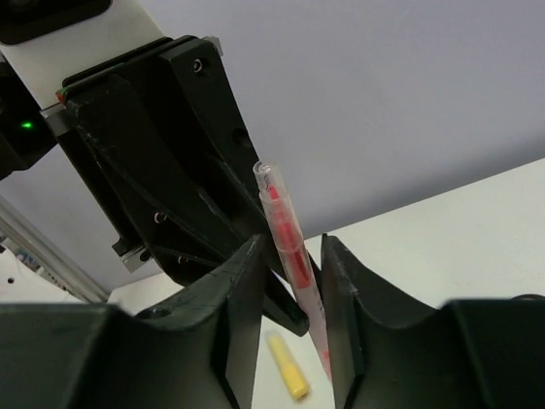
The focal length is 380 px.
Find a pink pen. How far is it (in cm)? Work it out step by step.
Pixel: (288, 236)
Opposite edges: (286, 273), (310, 265)
Size in the image = √((310 − 286)² + (273 − 265)²) = 25 px
Real size ≈ 1.0 cm
Distance from the camera = focal length × real size / size in the image = 380 × 1.0 / 25 = 15.2 cm
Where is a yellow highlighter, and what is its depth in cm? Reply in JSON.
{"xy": [296, 384], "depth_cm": 50.0}
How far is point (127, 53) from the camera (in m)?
0.155
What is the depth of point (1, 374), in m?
0.030
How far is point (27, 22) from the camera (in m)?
0.128
